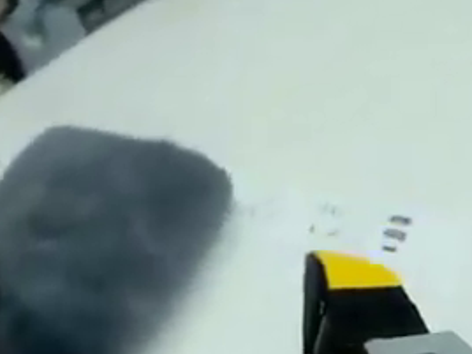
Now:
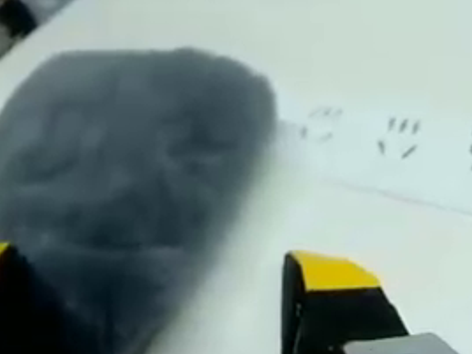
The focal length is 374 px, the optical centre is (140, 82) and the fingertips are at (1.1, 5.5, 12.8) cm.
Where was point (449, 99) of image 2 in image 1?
[390, 185]
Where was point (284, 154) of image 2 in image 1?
[236, 232]
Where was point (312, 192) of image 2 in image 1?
[255, 266]
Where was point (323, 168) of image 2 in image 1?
[265, 244]
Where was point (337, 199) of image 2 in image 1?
[273, 278]
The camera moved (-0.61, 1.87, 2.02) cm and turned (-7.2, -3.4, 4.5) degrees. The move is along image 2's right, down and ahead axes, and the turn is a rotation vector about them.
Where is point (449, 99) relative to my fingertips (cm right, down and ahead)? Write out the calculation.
Same point in image 1: (390, 185)
Lens distortion: too large to triangulate
Depth by eye ≈ 15.2 cm
Right of the camera ≈ 16.9 cm
Down from the camera ≈ 0.9 cm
Offset = (right, down, depth) - fingertips = (16.9, 0.9, 15.2) - (1.1, 5.5, 12.8) = (15.8, -4.6, 2.4) cm
Would closing now pinch that exact spot? no
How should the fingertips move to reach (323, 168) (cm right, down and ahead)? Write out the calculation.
Same point in image 1: (265, 244)
Lens distortion: too large to triangulate
Depth by eye ≈ 17.3 cm
Right of the camera ≈ 9.4 cm
Down from the camera ≈ 4.4 cm
Offset = (right, down, depth) - fingertips = (9.4, 4.4, 17.3) - (1.1, 5.5, 12.8) = (8.3, -1.1, 4.5) cm
Would closing now pinch that exact spot? no
